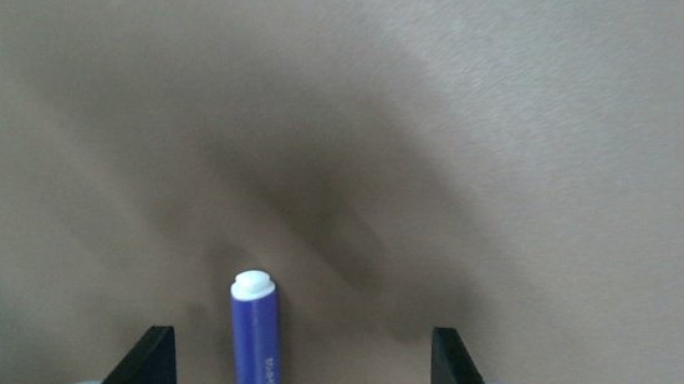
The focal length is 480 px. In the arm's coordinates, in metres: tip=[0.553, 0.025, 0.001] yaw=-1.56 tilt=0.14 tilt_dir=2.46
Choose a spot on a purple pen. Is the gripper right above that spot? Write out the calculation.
Purple pen: pixel (256, 361)
Spot straight below the gripper: (306, 329)
Offset right in the picture ~ -0.016 m
Offset up in the picture ~ -0.008 m
Picture right, in the arm's axes = (cos(yaw), sin(yaw)) = (cos(-1.56), sin(-1.56)) = (0.011, -1.000)
Picture up, in the arm's axes = (-sin(yaw), cos(yaw)) = (1.000, 0.011)
Move = offset right * picture right + offset up * picture up = -0.016 * (0.011, -1.000) + (-0.008) * (1.000, 0.011) = (-0.008, 0.016) m
New position = tip + move = (0.553, 0.025) + (-0.008, 0.016) = (0.545, 0.041) m
Distance to move = sqrt((-0.008)**2 + 0.016**2) = 0.018 m
Lined up (within 0.02 m)? 0.018 < 0.02, so yes
